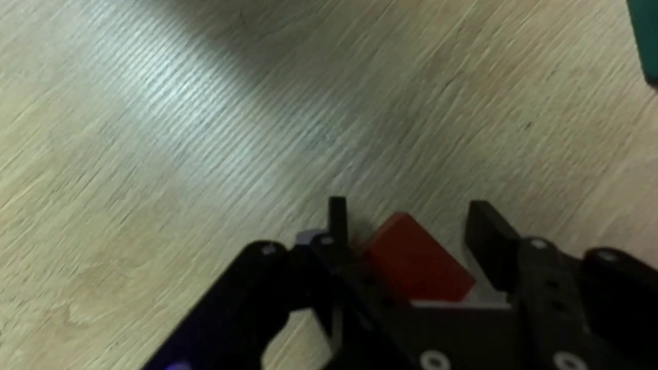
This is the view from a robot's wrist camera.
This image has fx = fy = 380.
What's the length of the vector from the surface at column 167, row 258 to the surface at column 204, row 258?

0.8 inches.

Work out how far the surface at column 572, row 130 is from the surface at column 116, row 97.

9.4 inches.

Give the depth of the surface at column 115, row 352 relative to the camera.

7.5 inches.

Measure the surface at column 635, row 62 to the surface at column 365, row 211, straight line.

6.2 inches.

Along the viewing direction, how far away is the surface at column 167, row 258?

7.7 inches.

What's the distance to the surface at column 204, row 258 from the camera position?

7.6 inches.

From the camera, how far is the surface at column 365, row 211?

7.6 inches.

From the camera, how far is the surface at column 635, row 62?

7.7 inches.

